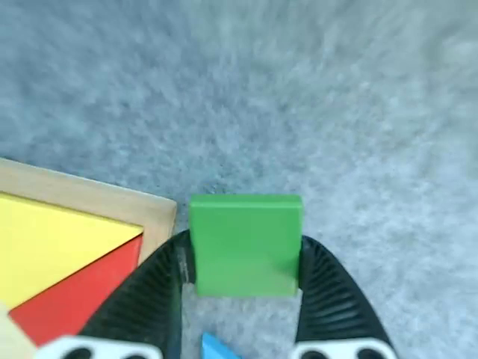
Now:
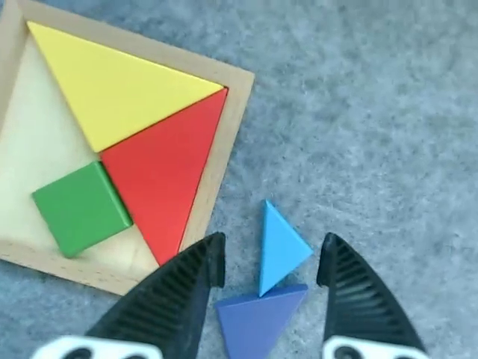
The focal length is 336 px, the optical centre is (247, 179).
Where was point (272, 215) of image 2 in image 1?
[209, 357]
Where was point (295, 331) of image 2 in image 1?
out of view
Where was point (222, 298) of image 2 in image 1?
out of view
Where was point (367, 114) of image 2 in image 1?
[317, 234]
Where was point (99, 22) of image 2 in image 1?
out of view
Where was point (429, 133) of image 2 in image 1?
[391, 252]
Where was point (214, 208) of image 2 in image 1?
hidden
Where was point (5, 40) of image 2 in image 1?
out of view
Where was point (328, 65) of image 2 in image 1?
[267, 182]
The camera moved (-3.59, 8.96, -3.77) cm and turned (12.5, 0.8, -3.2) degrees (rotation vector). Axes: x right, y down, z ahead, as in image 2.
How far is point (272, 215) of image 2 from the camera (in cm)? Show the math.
Match in image 1: (209, 357)
Lens distortion: small
Corrected for the turn = (209, 357) rotated by (-12.5, -0.8, 3.2) degrees = (184, 462)
Shift in y = 462 - 215 = 247 px
Pixels from centre = 462 - 179 = 283 px
Depth = (focal length * move down - pixels from centre * move ahead) / shift = (336 * 8.96 - 283 * (-3.77)) / 247 = (3010.56 - (-1066.91)) / 247 = 4077.47 / 247 = 16.5 cm
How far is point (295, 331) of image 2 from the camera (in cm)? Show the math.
Match in image 1: out of view, so can't triangulate
Depth by eye: about 18.0 cm
